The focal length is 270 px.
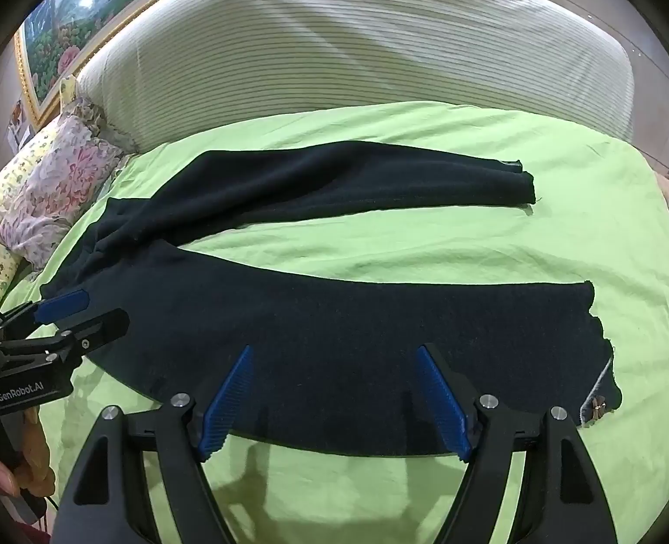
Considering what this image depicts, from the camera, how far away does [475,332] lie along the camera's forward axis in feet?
0.535

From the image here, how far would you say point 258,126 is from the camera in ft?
1.442

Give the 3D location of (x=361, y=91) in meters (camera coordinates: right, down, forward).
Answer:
(0.048, -0.318, 0.393)

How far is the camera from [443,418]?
0.082 metres

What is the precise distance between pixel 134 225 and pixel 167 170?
9.87 inches

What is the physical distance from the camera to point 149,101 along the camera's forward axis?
0.392 meters

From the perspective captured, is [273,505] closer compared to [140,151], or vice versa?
[273,505]

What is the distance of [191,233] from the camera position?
0.908 ft

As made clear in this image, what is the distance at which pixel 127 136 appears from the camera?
45.5 cm

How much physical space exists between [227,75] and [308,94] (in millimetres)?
161

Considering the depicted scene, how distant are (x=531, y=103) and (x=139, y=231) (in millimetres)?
684

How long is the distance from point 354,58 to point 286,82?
12.8 centimetres

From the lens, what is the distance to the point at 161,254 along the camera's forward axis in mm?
261

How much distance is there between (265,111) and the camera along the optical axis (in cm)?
43.2

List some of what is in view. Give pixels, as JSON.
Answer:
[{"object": "framed painting", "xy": [54, 46]}, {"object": "green sheet", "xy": [424, 259]}]

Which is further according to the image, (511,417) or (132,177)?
(132,177)

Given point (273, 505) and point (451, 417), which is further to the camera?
point (273, 505)

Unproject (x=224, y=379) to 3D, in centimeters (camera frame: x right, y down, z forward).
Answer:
(-4.0, 3.9, 8.7)
